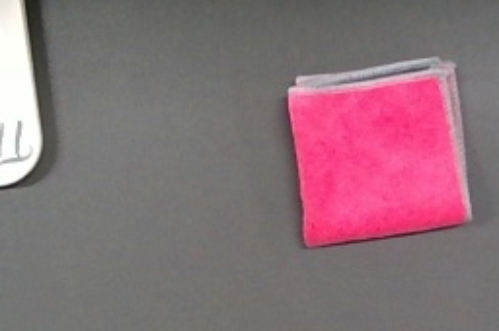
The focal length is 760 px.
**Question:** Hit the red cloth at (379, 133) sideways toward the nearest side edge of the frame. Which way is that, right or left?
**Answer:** Right.

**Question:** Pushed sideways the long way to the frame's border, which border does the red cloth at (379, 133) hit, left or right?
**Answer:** Left.

